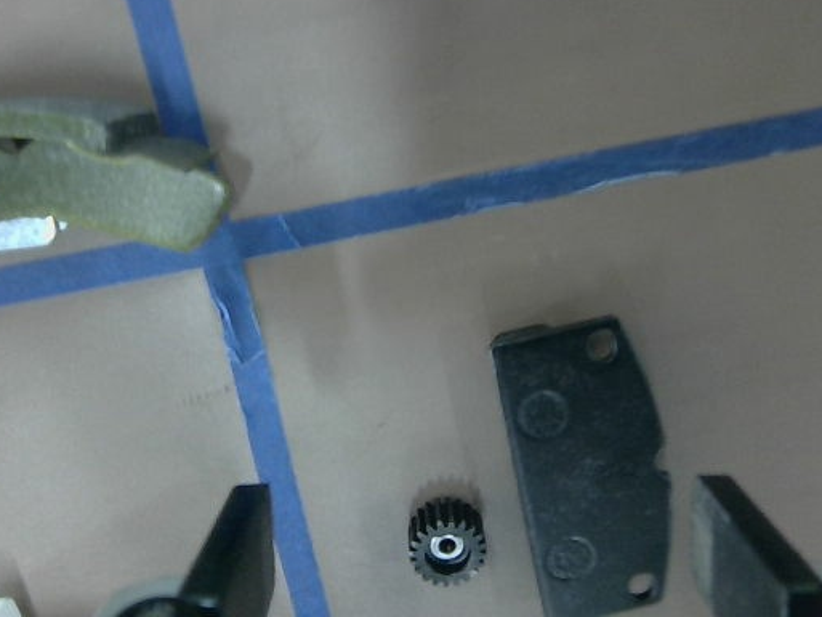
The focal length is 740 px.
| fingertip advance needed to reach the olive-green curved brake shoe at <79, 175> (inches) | 0.5 |
